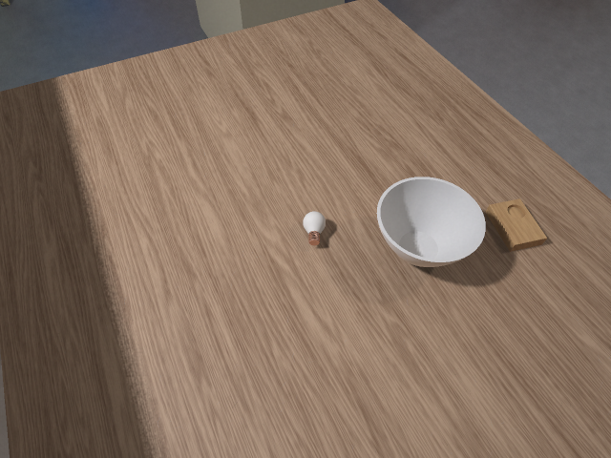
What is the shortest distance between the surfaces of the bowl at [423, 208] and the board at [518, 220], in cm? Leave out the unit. 8.0
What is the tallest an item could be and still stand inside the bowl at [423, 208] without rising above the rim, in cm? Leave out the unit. 7.9
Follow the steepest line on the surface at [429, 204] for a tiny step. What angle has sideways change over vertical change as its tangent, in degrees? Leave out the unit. 29
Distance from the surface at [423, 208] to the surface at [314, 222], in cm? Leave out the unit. 17.3
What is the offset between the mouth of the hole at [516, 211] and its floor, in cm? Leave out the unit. 0.6
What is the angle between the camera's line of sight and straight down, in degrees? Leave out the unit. 36
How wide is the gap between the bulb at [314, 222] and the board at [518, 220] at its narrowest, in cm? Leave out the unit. 27.1
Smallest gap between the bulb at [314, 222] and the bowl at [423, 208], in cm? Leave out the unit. 8.9
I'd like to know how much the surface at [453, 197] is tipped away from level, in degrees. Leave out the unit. 70
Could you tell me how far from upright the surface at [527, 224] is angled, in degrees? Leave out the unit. 90
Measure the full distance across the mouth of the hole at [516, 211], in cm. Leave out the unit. 2.8
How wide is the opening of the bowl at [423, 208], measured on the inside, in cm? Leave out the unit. 14.2
